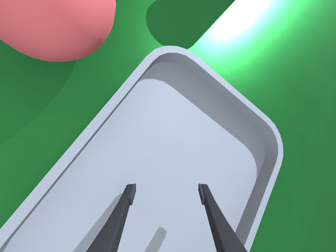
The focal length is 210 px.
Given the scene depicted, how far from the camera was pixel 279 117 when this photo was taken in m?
0.20

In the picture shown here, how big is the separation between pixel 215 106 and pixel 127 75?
73 millimetres

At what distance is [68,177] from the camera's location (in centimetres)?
12.2

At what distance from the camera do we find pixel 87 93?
0.14m

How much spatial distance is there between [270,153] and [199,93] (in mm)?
78

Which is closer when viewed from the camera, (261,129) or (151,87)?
(151,87)

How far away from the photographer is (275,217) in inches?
6.70

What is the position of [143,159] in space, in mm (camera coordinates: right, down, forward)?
(-16, 22, 139)

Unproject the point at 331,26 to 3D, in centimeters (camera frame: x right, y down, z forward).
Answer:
(20.6, -12.5, 25.8)

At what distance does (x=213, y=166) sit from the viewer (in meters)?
0.16

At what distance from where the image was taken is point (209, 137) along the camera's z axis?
160 millimetres

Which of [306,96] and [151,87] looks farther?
[306,96]

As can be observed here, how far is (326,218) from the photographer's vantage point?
7.48 inches

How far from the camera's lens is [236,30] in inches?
7.82

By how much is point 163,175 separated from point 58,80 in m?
0.09

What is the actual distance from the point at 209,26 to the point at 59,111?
0.477ft

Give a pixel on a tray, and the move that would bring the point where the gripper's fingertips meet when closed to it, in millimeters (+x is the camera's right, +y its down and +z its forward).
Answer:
(164, 163), offset (-2, -12, 14)
